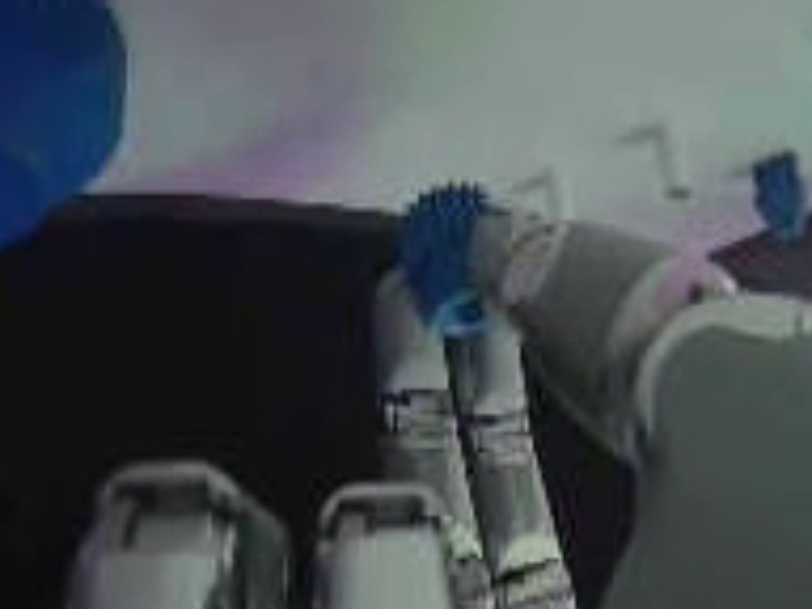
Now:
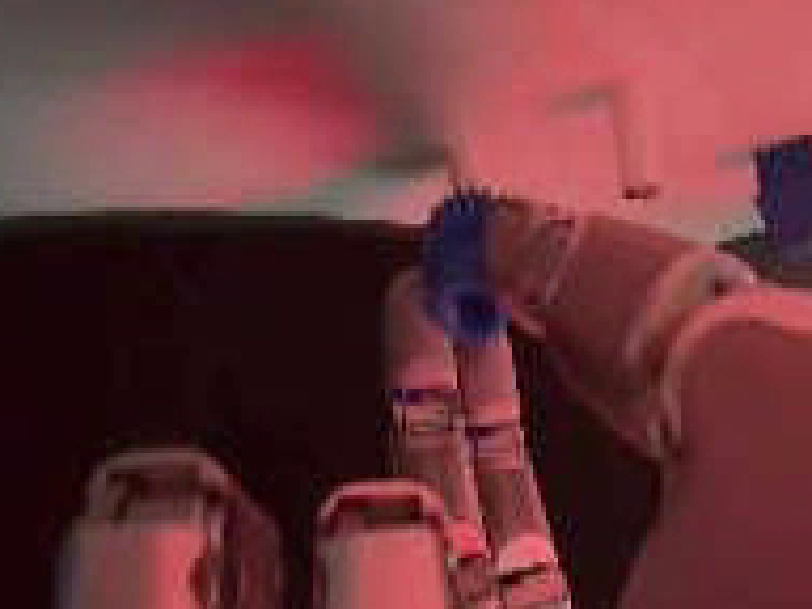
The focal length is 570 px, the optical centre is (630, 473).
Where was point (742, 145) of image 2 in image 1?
[743, 160]
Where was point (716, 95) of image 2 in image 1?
[722, 128]
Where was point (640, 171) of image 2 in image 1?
[675, 179]
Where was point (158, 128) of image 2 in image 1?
[370, 145]
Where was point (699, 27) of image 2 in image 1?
[710, 88]
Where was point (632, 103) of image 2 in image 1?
[668, 136]
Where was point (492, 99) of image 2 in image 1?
[580, 136]
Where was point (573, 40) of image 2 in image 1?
[634, 99]
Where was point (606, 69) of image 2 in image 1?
[652, 116]
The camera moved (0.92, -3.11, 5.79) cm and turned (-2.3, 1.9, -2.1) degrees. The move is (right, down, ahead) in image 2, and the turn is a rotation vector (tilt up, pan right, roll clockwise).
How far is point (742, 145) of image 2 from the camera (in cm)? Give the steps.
Match in image 1: (743, 160)
Lens distortion: too large to triangulate
Estimated depth ≈ 14.7 cm
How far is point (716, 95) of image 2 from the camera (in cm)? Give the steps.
Match in image 1: (722, 128)
Lens distortion: too large to triangulate
Estimated depth ≈ 11.5 cm
